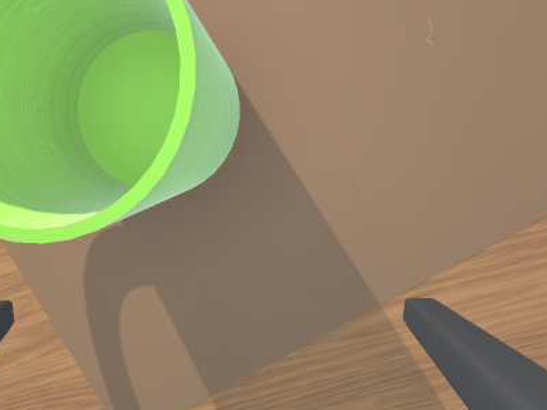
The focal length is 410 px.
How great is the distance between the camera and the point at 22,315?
0.172 metres

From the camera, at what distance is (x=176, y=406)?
6.92 inches

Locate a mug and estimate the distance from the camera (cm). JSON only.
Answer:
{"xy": [43, 73], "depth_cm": 12.8}

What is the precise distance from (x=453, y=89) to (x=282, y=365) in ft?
0.416

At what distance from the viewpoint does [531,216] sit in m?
0.163

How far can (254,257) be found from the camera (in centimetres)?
16.7

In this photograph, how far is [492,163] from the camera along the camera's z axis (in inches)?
6.32

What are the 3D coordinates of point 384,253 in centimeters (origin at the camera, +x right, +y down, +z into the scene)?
(4.2, 1.8, 16.6)

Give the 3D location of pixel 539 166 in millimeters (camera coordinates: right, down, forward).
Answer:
(96, -15, 160)

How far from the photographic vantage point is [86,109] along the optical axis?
0.155 meters

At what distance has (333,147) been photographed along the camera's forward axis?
0.160m

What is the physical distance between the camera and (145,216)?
0.165 metres
